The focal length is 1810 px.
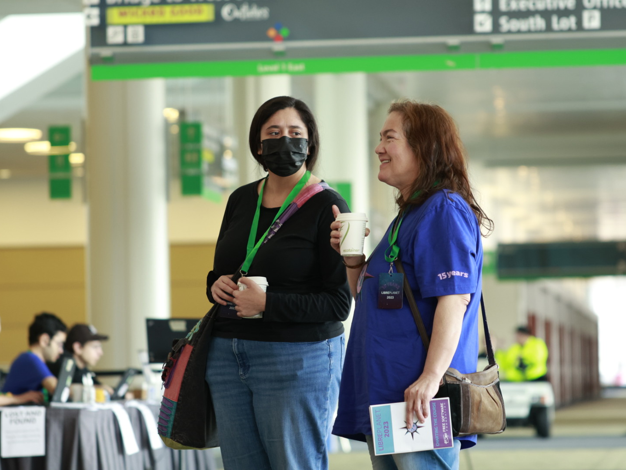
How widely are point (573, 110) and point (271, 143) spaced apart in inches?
910

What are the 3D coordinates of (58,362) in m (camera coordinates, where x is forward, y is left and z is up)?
(12.06, 1.69, -0.85)

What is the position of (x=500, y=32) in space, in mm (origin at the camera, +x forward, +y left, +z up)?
(10485, -1084, 1167)

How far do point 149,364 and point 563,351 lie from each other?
160 feet

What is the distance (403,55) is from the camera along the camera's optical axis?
1051 cm

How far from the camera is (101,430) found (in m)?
9.18

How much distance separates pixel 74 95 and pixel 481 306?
19654 millimetres

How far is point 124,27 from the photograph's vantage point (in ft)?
35.6

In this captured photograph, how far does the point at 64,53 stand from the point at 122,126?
3.54 m

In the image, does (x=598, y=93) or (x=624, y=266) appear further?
(x=624, y=266)

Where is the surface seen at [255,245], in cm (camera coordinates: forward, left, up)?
(476, 15, -3)

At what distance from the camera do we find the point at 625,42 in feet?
34.3

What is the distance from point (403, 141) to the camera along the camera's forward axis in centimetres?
453

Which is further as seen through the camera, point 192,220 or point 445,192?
point 192,220

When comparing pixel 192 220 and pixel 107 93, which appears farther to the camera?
pixel 192 220

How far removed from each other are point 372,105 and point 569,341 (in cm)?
4155

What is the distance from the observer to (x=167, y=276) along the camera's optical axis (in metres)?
15.0

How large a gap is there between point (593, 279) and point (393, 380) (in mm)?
68061

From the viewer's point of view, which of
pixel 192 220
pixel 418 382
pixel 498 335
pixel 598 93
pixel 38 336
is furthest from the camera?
pixel 498 335

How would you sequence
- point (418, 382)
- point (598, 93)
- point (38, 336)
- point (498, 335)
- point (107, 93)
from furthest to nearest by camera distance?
point (498, 335), point (598, 93), point (107, 93), point (38, 336), point (418, 382)

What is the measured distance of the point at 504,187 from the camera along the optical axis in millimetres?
36096

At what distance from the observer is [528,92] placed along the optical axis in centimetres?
2572

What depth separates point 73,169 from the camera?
85.5 ft
